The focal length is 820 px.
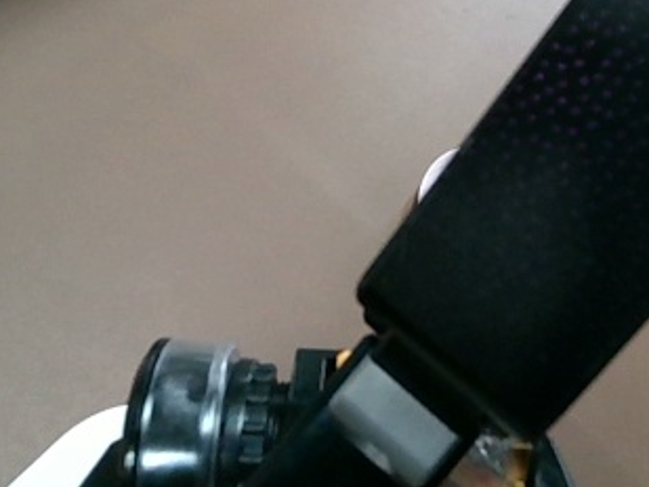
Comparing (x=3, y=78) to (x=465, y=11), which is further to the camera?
(x=465, y=11)

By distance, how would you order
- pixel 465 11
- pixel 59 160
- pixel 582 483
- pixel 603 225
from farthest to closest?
pixel 465 11, pixel 582 483, pixel 59 160, pixel 603 225

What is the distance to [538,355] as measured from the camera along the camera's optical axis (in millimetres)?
120

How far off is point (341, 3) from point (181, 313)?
0.413 meters

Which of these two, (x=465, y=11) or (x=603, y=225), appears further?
(x=465, y=11)

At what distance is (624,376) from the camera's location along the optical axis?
80.6cm

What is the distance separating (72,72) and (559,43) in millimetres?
683

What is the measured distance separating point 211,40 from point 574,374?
736mm

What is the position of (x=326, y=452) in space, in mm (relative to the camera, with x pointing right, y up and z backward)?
(1, -32, -132)

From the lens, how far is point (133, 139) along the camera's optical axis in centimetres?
72.7

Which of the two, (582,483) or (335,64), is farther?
(335,64)

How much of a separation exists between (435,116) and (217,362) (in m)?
0.753

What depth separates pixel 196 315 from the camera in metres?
0.679

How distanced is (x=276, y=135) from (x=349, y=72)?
12.6 cm

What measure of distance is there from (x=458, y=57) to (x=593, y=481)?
47.5 centimetres

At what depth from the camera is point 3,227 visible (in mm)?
653

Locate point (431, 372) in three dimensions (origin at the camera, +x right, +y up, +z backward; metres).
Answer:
(0.017, -0.020, -0.129)

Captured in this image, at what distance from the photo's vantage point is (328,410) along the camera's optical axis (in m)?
0.131

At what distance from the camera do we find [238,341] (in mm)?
682

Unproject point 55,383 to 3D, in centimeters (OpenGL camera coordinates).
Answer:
(-19.4, -10.0, -61.9)

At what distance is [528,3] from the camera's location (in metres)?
1.012

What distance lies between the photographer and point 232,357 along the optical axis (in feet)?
0.486

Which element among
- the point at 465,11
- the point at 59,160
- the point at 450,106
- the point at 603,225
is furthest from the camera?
the point at 465,11
